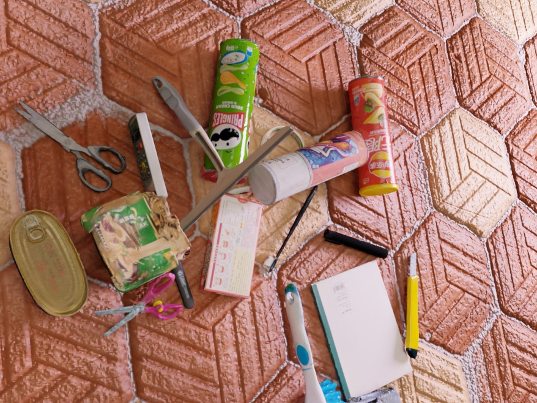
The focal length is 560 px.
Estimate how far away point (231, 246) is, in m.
0.879
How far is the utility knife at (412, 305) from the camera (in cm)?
103.9
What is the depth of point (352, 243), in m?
0.998
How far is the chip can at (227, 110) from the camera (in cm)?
91.7
